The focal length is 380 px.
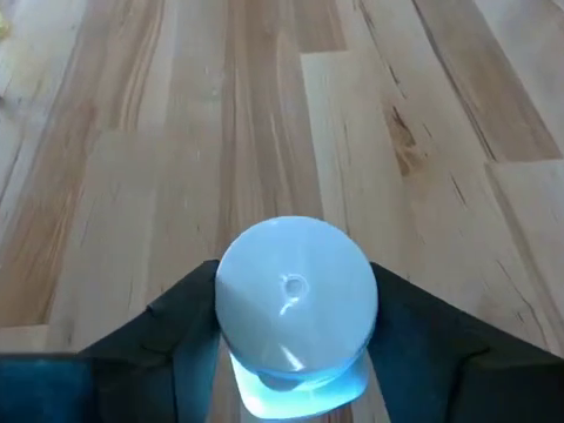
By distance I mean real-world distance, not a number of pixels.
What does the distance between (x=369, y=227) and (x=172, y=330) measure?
5.60 inches

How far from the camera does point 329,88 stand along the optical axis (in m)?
0.243

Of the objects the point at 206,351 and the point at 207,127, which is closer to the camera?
the point at 206,351

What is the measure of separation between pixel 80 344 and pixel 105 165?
0.102 metres

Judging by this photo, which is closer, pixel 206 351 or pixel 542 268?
pixel 206 351

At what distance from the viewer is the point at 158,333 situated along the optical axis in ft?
0.208

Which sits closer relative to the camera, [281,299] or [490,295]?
[281,299]

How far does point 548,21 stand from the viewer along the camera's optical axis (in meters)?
0.271

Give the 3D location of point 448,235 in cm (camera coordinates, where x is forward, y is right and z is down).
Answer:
(18.9, 8.1, 1.2)

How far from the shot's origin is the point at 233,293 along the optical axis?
8.9 cm

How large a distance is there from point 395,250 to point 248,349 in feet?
0.395

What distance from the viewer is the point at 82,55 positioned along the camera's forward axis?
0.880 ft

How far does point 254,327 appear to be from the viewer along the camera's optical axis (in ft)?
0.277

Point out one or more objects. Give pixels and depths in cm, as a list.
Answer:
- white-capped bottle (294, 293): 8.8 cm

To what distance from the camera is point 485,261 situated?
18.2cm

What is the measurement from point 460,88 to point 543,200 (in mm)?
85

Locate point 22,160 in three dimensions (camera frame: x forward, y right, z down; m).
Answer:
(0.220, -0.156, -0.031)

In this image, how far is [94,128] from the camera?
231 millimetres
